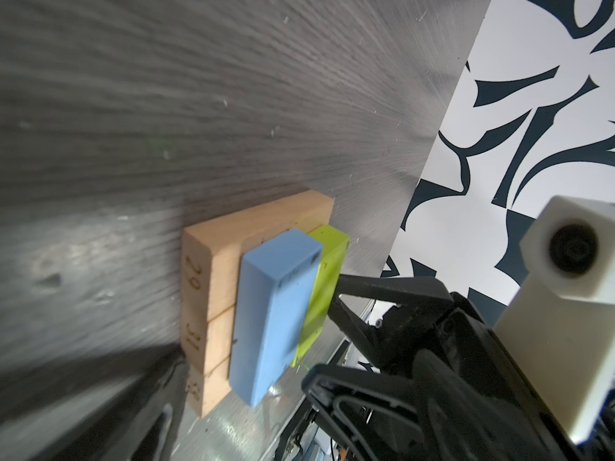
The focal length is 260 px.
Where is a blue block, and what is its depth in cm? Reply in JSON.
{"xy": [278, 271], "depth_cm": 8.0}
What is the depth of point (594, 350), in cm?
9.4
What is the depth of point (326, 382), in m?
0.103
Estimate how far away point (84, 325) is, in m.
0.062
